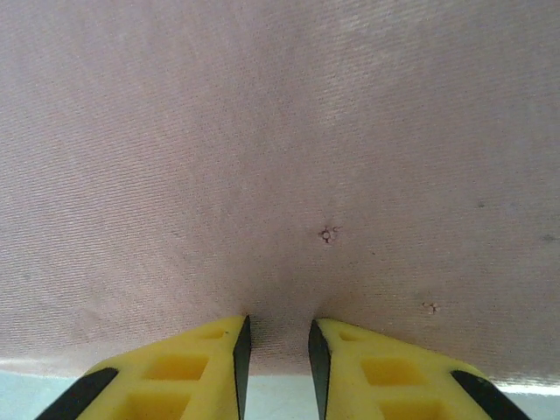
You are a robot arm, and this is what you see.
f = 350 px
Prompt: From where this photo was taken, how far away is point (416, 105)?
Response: 2.5 inches

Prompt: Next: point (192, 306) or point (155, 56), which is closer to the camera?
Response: Point (155, 56)

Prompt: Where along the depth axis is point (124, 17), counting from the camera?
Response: 2.7 inches

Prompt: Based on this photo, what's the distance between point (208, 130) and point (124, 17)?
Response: 1.1 inches

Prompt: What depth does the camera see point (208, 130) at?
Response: 2.9 inches

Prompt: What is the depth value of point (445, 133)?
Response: 2.5 inches

